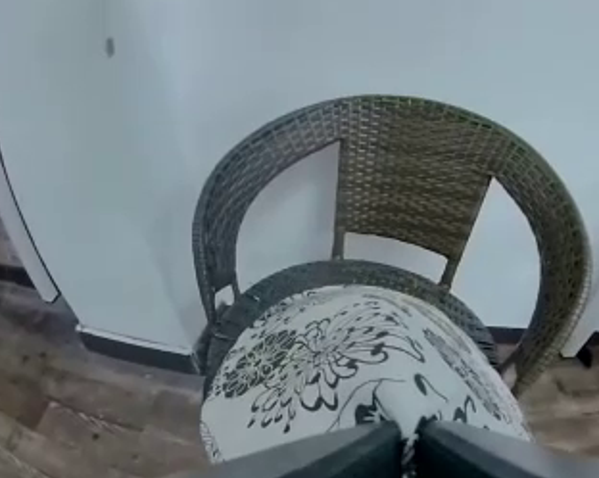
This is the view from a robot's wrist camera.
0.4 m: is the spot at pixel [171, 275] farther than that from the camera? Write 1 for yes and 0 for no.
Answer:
1
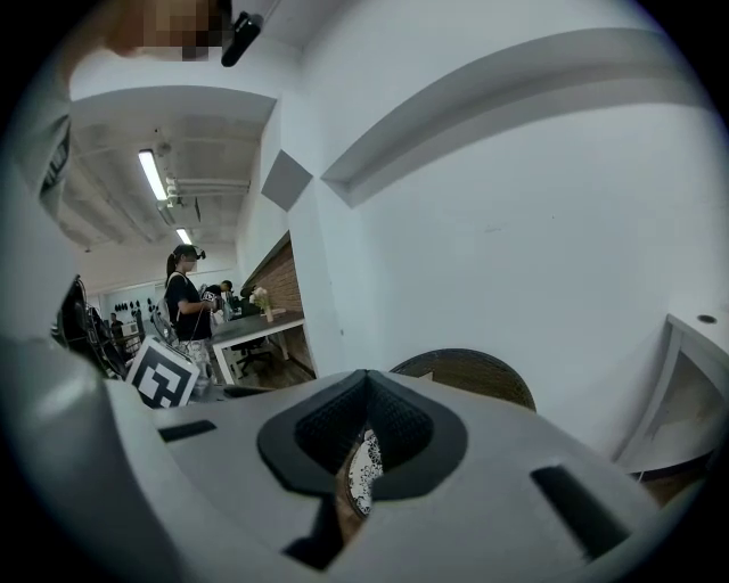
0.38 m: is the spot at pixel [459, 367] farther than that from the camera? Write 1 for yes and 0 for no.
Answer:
1
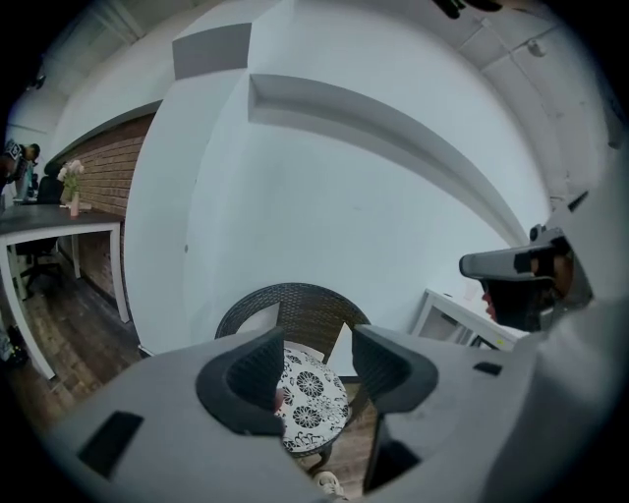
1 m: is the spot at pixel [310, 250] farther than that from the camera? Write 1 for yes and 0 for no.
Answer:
0
